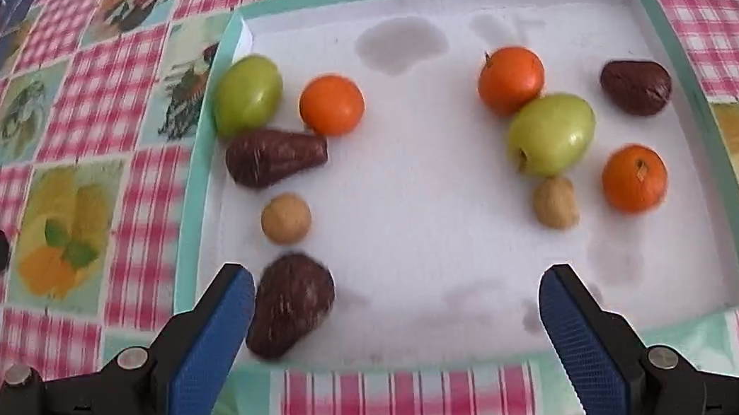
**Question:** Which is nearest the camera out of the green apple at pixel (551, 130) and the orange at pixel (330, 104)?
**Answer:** The green apple

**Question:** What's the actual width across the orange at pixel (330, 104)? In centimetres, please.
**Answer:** 3.6 centimetres

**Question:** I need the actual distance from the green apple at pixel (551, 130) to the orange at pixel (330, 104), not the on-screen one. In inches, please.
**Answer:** 4.5 inches

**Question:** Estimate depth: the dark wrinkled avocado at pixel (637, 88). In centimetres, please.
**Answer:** 21.5 centimetres

